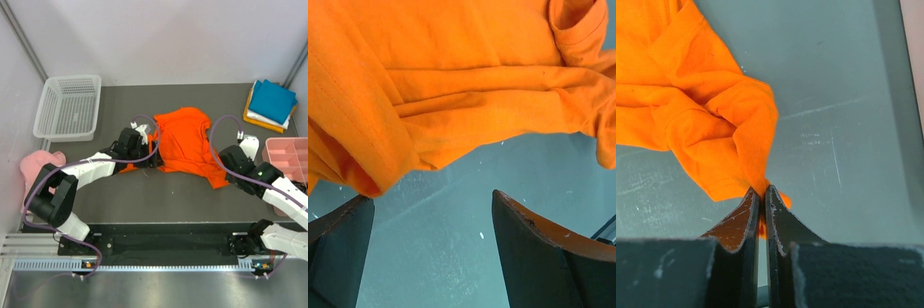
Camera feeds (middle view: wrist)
**Question:** Tell me the gap between the fingertips and the orange t-shirt at (412, 88). Give it in centimeters. Return JSON.
**Answer:** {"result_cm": 7.9}

